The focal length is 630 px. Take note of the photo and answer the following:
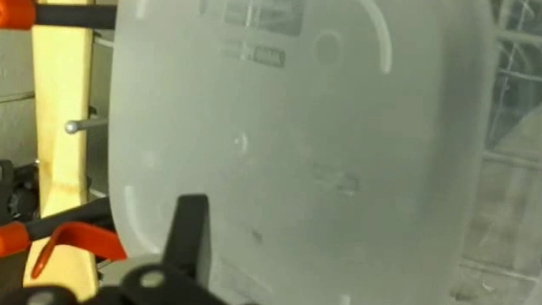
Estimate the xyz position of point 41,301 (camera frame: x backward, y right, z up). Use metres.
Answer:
(-0.105, -0.039, -0.025)

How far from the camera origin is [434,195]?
157mm

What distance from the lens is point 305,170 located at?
17.8 cm

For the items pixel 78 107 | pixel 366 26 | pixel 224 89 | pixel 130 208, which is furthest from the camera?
pixel 78 107

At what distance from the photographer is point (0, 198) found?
0.357 meters

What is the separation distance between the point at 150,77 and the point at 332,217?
8.0 cm

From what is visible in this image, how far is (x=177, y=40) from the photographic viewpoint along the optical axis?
200 mm

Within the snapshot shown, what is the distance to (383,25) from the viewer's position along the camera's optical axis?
0.159m

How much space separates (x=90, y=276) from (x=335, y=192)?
190 millimetres

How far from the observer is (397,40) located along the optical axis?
0.514 ft

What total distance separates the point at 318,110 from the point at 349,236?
36 millimetres

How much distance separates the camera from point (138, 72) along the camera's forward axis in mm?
212

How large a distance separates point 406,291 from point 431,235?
18mm

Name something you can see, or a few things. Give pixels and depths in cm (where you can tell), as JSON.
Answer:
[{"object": "cloudy clear plastic container", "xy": [300, 88]}, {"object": "wooden utensil", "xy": [57, 107], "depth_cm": 33.8}]

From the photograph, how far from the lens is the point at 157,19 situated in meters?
0.203

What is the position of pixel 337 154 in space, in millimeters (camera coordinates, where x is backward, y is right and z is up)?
(-171, 18, -1)

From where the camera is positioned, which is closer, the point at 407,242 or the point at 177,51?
the point at 407,242

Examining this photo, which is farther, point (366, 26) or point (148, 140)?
point (148, 140)
